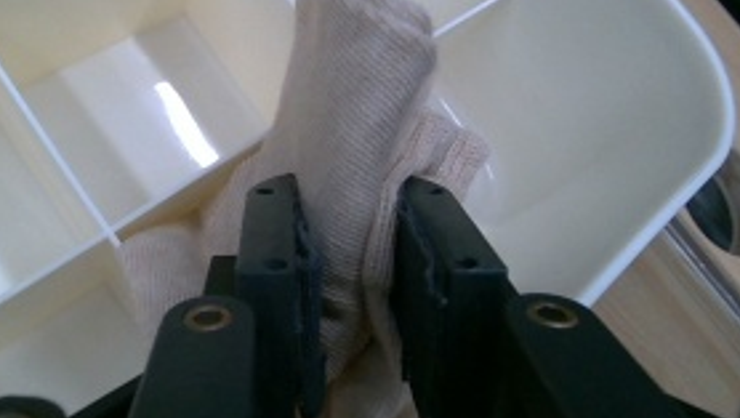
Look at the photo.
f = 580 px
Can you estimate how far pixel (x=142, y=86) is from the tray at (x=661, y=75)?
13.4 centimeters
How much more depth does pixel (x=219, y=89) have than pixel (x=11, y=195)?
3.2 centimeters
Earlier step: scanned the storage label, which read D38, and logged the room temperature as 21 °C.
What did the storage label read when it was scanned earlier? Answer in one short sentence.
The storage label read D38.
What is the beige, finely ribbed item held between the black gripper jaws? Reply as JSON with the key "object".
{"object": "sock"}
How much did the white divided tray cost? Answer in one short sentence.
I can't tell the tray's price from this photo.
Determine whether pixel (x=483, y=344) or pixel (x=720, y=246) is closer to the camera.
pixel (x=483, y=344)
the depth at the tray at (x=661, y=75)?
14.5 centimeters
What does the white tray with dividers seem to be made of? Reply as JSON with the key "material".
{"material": "plastic"}
